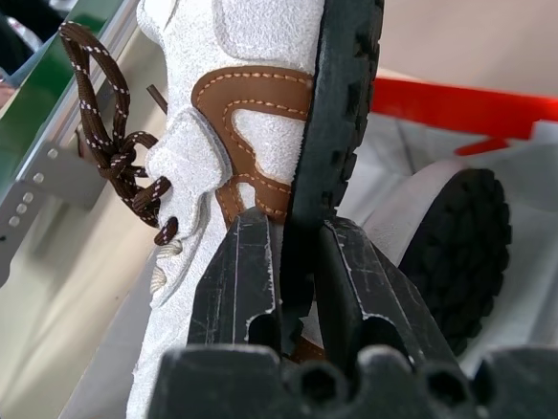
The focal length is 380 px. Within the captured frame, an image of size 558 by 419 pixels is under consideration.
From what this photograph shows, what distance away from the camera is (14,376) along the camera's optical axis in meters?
0.29

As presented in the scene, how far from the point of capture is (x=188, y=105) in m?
0.10

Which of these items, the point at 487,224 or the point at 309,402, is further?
the point at 487,224

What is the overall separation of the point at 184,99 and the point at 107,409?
0.490 ft

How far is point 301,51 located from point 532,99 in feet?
0.28

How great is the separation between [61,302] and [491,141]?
0.32m

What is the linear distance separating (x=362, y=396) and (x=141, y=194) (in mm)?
98

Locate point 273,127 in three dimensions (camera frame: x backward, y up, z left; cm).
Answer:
(-9.3, 2.0, 0.1)

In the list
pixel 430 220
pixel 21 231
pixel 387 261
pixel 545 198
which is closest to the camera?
pixel 387 261

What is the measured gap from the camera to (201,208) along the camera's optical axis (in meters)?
0.11

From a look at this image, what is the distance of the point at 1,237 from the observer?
28.9cm

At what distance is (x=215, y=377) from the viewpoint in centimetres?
5.1

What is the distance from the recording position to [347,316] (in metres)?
0.07

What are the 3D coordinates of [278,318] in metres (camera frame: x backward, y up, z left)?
(-0.063, -0.018, 0.000)

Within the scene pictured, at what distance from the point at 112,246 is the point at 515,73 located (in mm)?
302

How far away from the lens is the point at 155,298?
0.413 ft

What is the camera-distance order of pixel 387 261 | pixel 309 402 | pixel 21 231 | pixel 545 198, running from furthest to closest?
pixel 21 231
pixel 545 198
pixel 387 261
pixel 309 402

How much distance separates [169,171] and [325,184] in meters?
0.05

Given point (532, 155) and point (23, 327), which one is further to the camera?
point (23, 327)

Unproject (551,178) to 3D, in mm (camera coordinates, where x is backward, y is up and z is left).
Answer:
(-146, 12, -103)

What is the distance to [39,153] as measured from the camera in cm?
29.4

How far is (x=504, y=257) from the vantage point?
0.16 m
